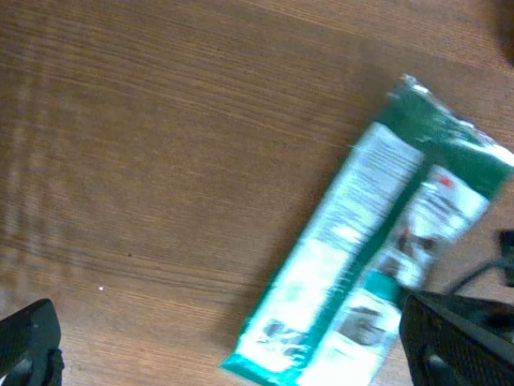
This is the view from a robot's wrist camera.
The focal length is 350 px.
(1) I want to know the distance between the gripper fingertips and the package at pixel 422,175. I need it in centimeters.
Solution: 28.9
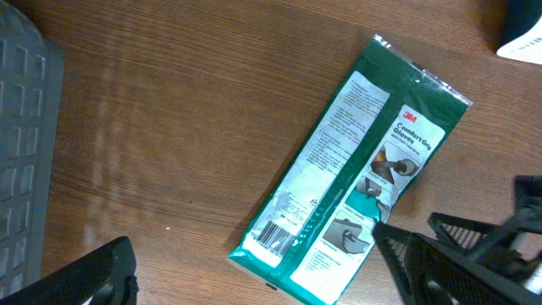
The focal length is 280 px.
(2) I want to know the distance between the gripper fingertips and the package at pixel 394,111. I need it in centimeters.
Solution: 27.9
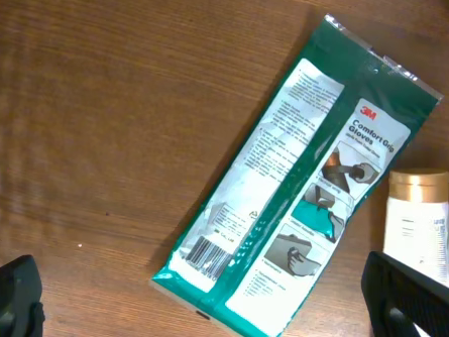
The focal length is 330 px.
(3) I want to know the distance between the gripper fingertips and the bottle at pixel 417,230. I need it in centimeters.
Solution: 29.6
